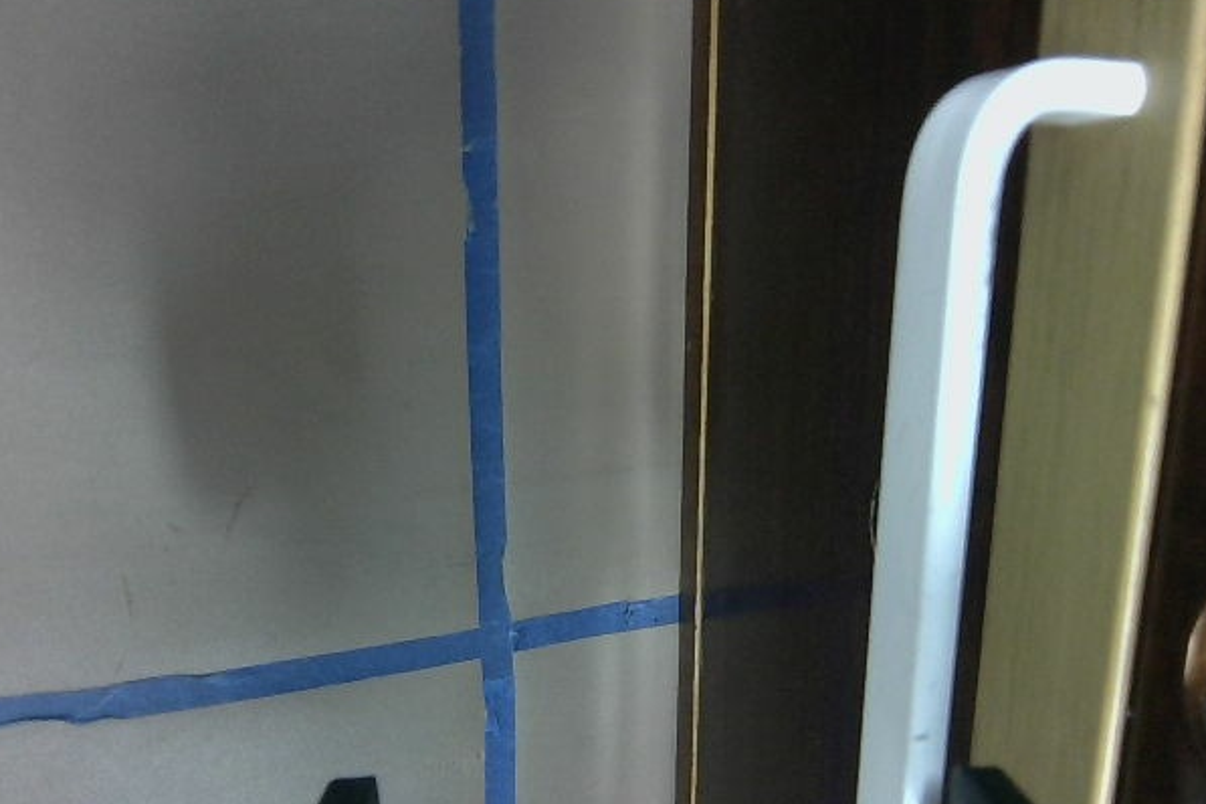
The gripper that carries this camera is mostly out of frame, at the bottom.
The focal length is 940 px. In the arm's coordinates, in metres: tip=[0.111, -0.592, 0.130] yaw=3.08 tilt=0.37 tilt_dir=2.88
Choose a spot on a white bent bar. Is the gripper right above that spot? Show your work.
White bent bar: at (926, 495)
Going straight down, the gripper lands at: (472, 573)
Gap right in the picture ≈ 0.034 m
Gap up in the picture ≈ 0.053 m
Picture right, in the arm's axes = (cos(yaw), sin(yaw)) = (cos(3.08), sin(3.08)) = (-0.998, 0.062)
Picture up, in the arm's axes = (-sin(yaw), cos(yaw)) = (-0.062, -0.998)
Move = gap right × picture right + gap up × picture up = 0.034 × (-0.998, 0.062) + 0.053 × (-0.062, -0.998) = (-0.037, -0.051) m
Goal = tip + move = (0.111, -0.592) + (-0.037, -0.051) = (0.074, -0.643) m
Distance to move = √((-0.037)² + (-0.051)²) = 0.063 m
Lined up (within 0.02 m)? 0.063 ≥ 0.02, so no
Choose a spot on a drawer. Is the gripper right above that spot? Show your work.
Drawer: at (1188, 413)
Going straight down, the gripper lands at: (472, 573)
Gap right in the picture ≈ 0.064 m
Gap up in the picture ≈ 0.066 m
Picture right, in the arm's axes = (cos(yaw), sin(yaw)) = (cos(3.08), sin(3.08)) = (-0.998, 0.062)
Picture up, in the arm's axes = (-sin(yaw), cos(yaw)) = (-0.062, -0.998)
Move = gap right × picture right + gap up × picture up = 0.064 × (-0.998, 0.062) + 0.066 × (-0.062, -0.998) = (-0.068, -0.062) m
Goal = tip + move = (0.111, -0.592) + (-0.068, -0.062) = (0.043, -0.654) m
Distance to move = √((-0.068)² + (-0.062)²) = 0.092 m
Lined up (within 0.02 m)? 0.092 ≥ 0.02, so no
